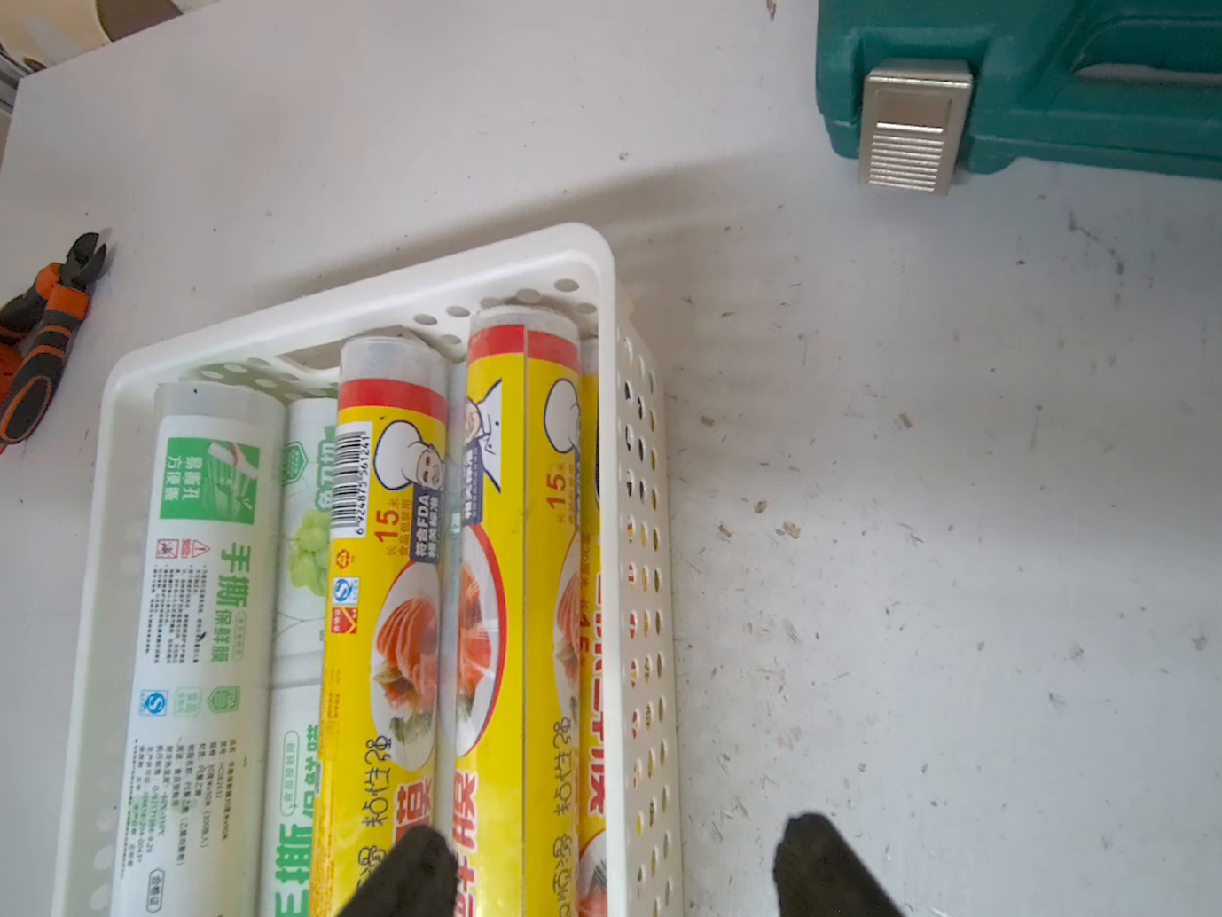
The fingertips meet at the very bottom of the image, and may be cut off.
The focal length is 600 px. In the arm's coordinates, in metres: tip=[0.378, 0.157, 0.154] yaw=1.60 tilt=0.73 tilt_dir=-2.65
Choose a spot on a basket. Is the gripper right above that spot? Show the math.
Basket: at (552, 268)
Going straight down, the gripper lands at: (742, 733)
Gap right in the picture ~ -0.044 m
Gap up in the picture ~ 0.142 m
Picture right, in the arm's axes = (cos(yaw), sin(yaw)) = (cos(1.60), sin(1.60)) = (-0.029, 1.000)
Picture up, in the arm's axes = (-sin(yaw), cos(yaw)) = (-1.000, -0.029)
Move = gap right * picture right + gap up * picture up = -0.044 * (-0.029, 1.000) + 0.142 * (-1.000, -0.029) = (-0.141, -0.048) m
New position = tip + move = (0.378, 0.157) + (-0.141, -0.048) = (0.237, 0.109) m
Distance to move = sqrt((-0.141)**2 + (-0.048)**2) = 0.149 m
Lined up (within 0.02 m)? 0.149 >= 0.02, so no
